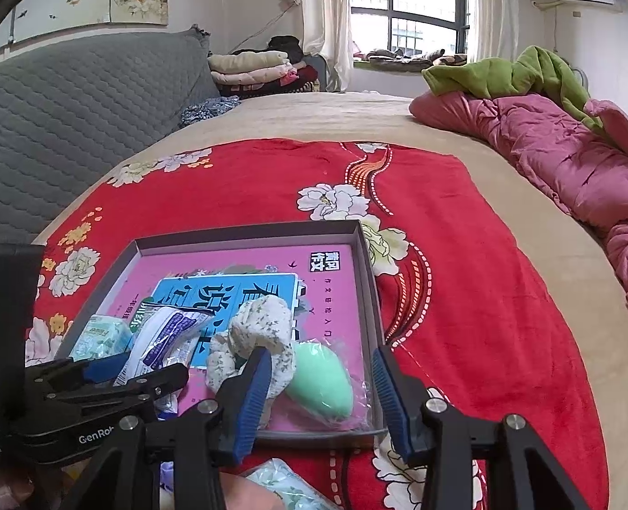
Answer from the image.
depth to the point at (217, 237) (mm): 323
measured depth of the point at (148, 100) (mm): 879
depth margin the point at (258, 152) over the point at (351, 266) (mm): 259
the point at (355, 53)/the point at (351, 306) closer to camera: point at (351, 306)
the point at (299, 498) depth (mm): 107
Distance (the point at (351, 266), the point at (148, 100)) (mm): 1164
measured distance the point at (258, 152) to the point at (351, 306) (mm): 428
